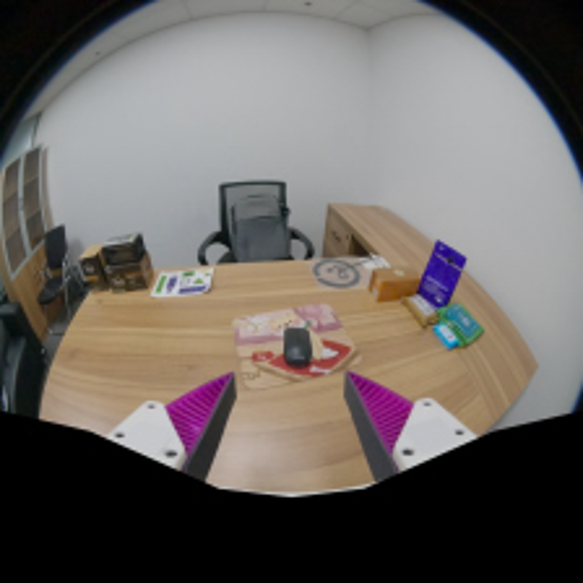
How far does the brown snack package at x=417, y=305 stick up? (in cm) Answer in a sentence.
I'd say 3 centimeters.

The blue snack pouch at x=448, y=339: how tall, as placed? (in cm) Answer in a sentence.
I'd say 2 centimeters.

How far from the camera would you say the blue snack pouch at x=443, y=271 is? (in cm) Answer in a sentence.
That's 58 centimeters.

